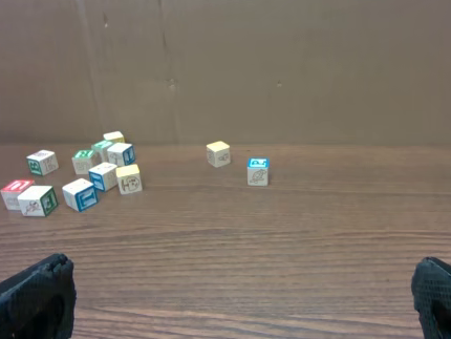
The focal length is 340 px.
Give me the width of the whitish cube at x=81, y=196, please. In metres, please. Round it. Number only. 0.04
